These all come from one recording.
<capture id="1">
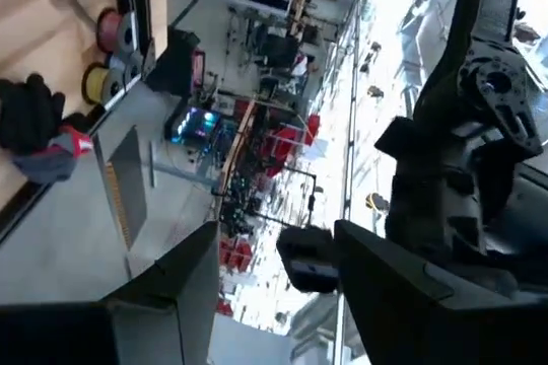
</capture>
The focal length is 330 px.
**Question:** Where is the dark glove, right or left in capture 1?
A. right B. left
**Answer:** B

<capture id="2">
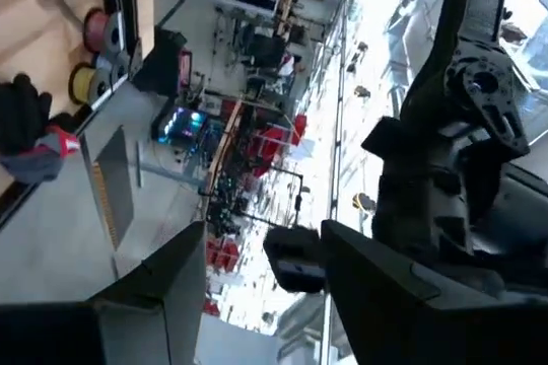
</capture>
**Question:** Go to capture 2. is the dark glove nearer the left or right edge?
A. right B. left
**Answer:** B

